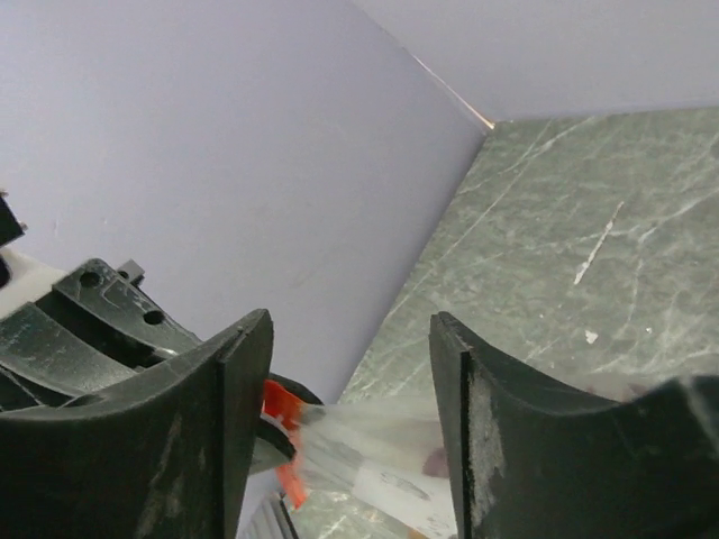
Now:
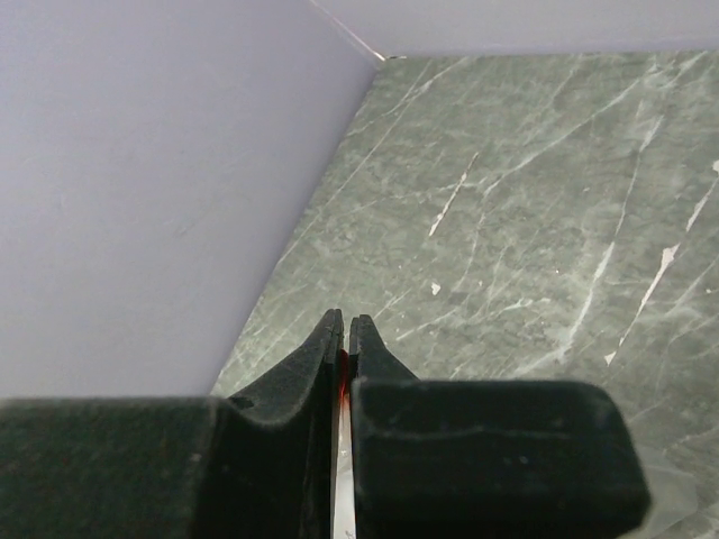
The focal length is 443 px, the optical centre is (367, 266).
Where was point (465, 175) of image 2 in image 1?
[611, 224]
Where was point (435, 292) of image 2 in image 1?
[591, 340]
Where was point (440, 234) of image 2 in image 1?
[589, 282]
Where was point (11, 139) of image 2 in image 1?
[168, 189]
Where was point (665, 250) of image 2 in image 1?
out of view
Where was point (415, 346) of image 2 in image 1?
hidden
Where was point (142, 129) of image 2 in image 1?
[276, 183]
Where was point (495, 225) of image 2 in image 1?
[659, 270]
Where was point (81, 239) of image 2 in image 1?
[211, 285]
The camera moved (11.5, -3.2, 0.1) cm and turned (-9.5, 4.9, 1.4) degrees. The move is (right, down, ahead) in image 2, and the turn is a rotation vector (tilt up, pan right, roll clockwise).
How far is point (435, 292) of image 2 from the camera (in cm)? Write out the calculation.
Same point in image 1: (591, 340)
Lens distortion: small
Without the rotation = (591, 340) rotated by (9.5, -4.9, -1.4) degrees = (544, 260)
Shift in x = 544 - 435 = 109 px
Pixels from centre = 544 - 367 = 177 px
Depth = (focal length · move right - pixels from centre · move ahead) / shift = (443 · 11.5 - 177 · 0.1) / 109 = (5094.5 - 17.7) / 109 = 5076.8 / 109 = 46.6 cm
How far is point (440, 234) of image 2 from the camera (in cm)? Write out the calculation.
Same point in image 1: (589, 282)
Lens distortion: small
Without the rotation = (589, 282) rotated by (9.5, -4.9, -1.4) degrees = (544, 204)
Shift in x = 544 - 440 = 104 px
Pixels from centre = 544 - 367 = 177 px
Depth = (focal length · move right - pixels from centre · move ahead) / shift = (443 · 11.5 - 177 · 0.1) / 104 = (5094.5 - 17.7) / 104 = 5076.8 / 104 = 48.8 cm
